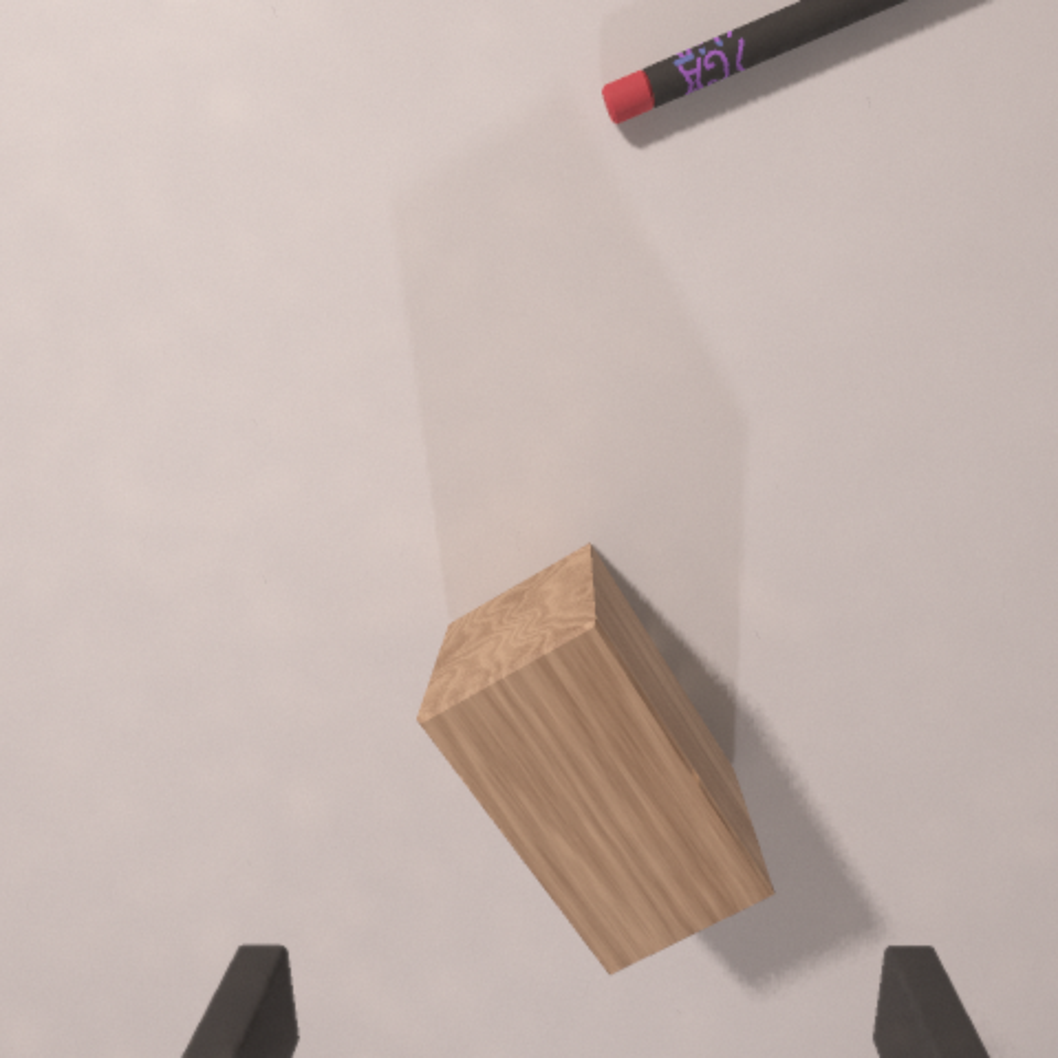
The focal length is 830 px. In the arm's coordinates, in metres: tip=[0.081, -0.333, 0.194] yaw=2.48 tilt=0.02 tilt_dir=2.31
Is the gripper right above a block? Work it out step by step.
Block: at (594, 763)
Where the gripper would land: (575, 538)
Offset right in the image ≈ 0.005 m
Offset up in the image ≈ -0.043 m
Image right, in the arm's axes = (cos(yaw), sin(yaw)) = (cos(2.48), sin(2.48)) = (-0.789, 0.614)
Image up, in the arm's axes = (-sin(yaw), cos(yaw)) = (-0.614, -0.789)
Move = offset right · image right + offset up · image up = 0.005 · (-0.789, 0.614) + (-0.043) · (-0.614, -0.789) = (0.022, 0.037) m
New position = tip + move = (0.081, -0.333) + (0.022, 0.037) = (0.103, -0.296) m
Distance to move = √(0.022² + 0.037²) = 0.043 m
Lined up (within 0.02 m)? 0.043 ≥ 0.02, so no
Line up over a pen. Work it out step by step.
Pen: at (732, 54)
Where the gripper would land: (575, 538)
Offset right in the image ≈ 0.042 m
Offset up in the image ≈ 0.141 m
Image right, in the arm's axes = (cos(yaw), sin(yaw)) = (cos(2.48), sin(2.48)) = (-0.789, 0.614)
Image up, in the arm's axes = (-sin(yaw), cos(yaw)) = (-0.614, -0.789)
Move = offset right · image right + offset up · image up = 0.042 · (-0.789, 0.614) + 0.141 · (-0.614, -0.789) = (-0.120, -0.085) m
New position = tip + move = (0.081, -0.333) + (-0.120, -0.085) = (-0.039, -0.418) m
Distance to move = √((-0.120)² + (-0.085)²) = 0.147 m
Lined up before moving (within 0.02 m)? 0.147 ≥ 0.02, so no
